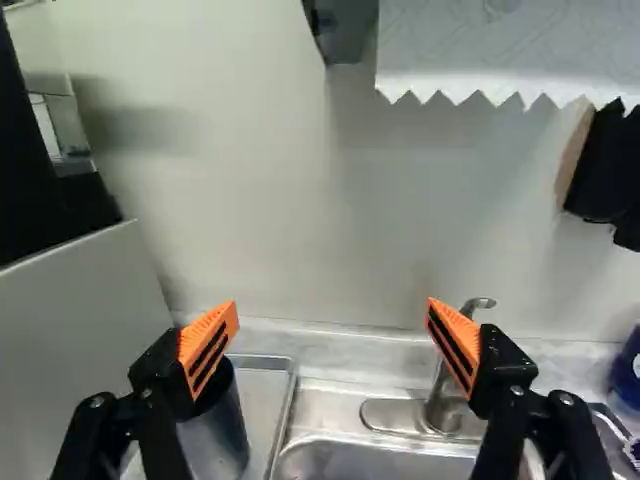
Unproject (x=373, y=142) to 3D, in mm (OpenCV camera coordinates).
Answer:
(62, -150, 339)

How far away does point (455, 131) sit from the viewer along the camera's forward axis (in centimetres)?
32.1

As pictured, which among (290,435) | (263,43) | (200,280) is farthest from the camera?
(200,280)

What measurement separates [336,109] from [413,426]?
497mm

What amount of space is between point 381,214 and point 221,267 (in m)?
0.31

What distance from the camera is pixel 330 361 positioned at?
0.48 metres

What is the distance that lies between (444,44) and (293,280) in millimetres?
382

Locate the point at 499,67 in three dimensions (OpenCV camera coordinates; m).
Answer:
(0.106, -0.113, 0.146)

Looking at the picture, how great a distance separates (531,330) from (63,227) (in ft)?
2.36

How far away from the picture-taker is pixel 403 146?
336 mm

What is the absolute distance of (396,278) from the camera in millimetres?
422

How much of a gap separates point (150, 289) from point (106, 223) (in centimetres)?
12.0

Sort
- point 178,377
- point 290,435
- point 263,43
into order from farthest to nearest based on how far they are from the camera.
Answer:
point 290,435, point 263,43, point 178,377

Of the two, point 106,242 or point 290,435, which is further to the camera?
point 290,435

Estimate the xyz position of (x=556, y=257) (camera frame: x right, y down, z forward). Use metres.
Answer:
(0.359, 0.014, 0.373)

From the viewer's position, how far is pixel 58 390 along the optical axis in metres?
0.26

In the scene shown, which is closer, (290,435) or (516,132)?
(516,132)

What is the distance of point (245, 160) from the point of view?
1.218 ft

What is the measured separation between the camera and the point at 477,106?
0.31 meters

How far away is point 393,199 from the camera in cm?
36.8

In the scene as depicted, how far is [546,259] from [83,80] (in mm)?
773

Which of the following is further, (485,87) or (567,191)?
(567,191)

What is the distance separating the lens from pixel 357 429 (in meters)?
0.39
